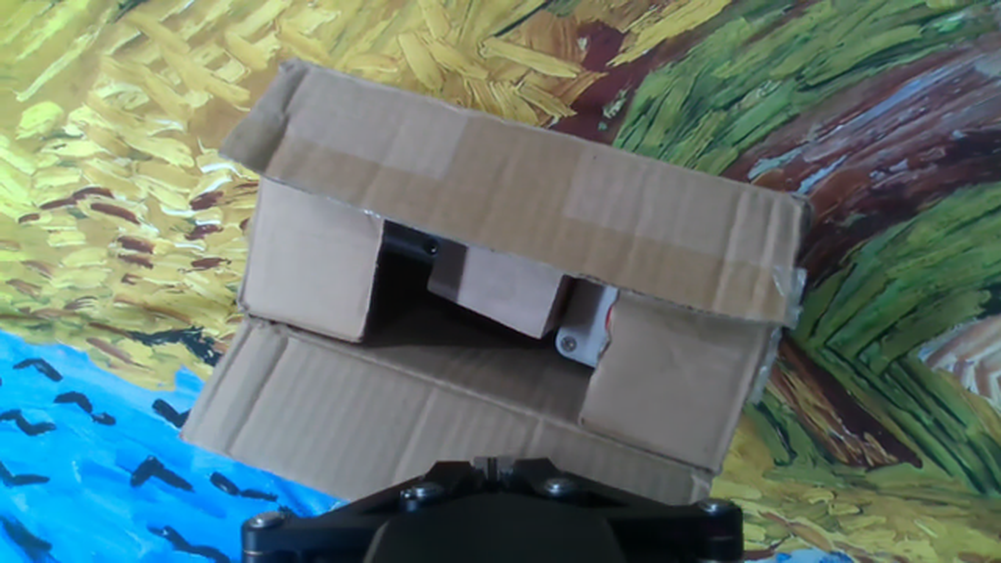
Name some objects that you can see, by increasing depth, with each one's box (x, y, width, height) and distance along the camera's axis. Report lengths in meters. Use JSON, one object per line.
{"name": "cardboard box", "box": [183, 61, 622, 441], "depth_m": 0.286}
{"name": "cardboard box", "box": [427, 241, 144, 97], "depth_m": 0.314}
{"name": "white plastic part", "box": [555, 280, 63, 88], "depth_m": 0.336}

